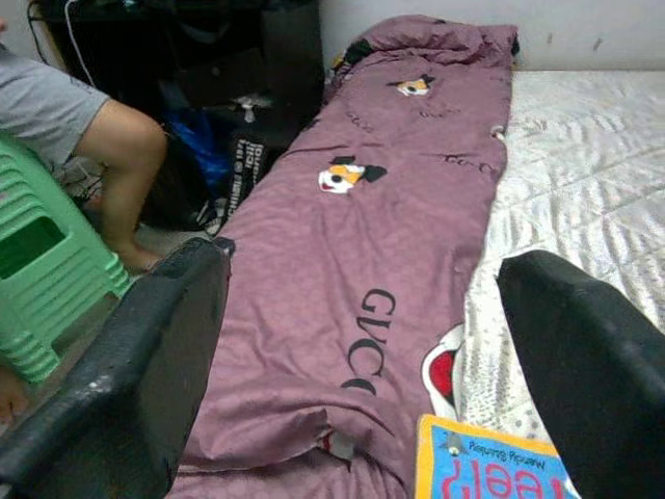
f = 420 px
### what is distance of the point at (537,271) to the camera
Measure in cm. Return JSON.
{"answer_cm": 8.6}

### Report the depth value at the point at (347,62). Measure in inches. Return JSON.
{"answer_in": 51.5}

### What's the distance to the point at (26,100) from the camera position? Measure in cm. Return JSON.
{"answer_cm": 83.8}

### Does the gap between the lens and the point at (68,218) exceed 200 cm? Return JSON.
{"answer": false}

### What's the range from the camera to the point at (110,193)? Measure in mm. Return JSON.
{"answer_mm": 1034}

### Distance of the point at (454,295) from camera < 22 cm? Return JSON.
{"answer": false}

